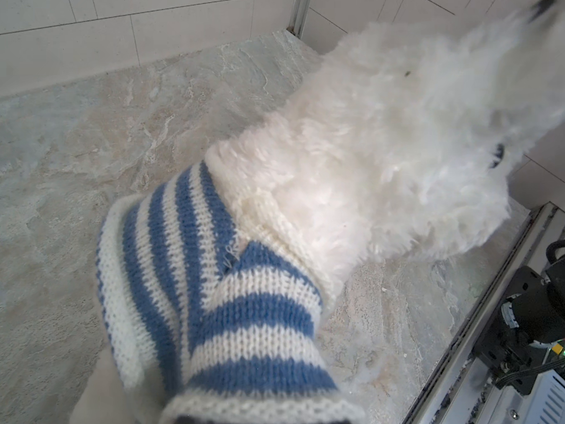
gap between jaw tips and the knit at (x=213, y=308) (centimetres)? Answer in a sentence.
The separation between the fingertips and the knit at (x=213, y=308) measures 3.3 cm.
